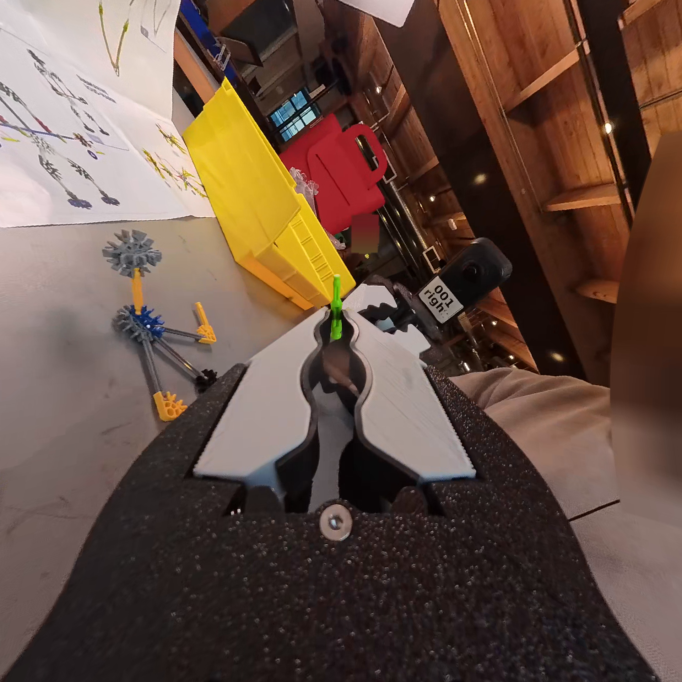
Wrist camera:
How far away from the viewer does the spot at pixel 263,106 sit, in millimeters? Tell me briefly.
The depth of the spot at pixel 263,106 is 4919 millimetres.
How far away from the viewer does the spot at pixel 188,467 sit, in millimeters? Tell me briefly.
The depth of the spot at pixel 188,467 is 65 millimetres.
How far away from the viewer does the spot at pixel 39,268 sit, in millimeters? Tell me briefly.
The depth of the spot at pixel 39,268 is 127 millimetres.
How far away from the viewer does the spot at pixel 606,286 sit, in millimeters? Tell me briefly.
The depth of the spot at pixel 606,286 is 3451 millimetres.
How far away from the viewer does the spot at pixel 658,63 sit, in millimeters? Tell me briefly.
The depth of the spot at pixel 658,63 is 2060 millimetres.
